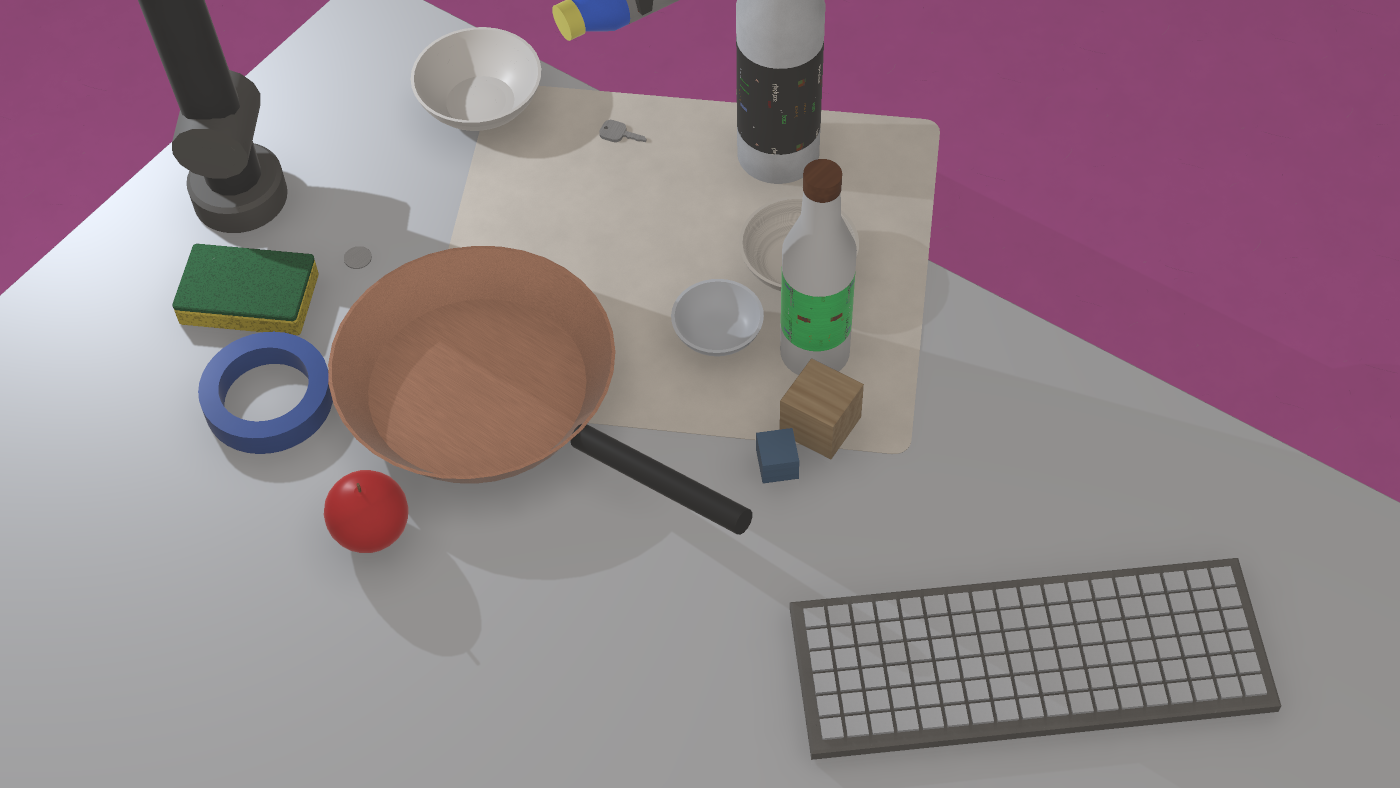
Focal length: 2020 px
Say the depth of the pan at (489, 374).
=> 1.73 m
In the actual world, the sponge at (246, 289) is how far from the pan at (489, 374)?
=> 0.23 m
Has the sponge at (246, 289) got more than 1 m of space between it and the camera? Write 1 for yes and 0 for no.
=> 1
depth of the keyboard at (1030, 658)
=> 1.55 m
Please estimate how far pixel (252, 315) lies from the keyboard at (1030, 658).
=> 0.72 m
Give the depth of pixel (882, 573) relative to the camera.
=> 1.61 m
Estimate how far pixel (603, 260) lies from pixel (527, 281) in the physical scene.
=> 0.08 m
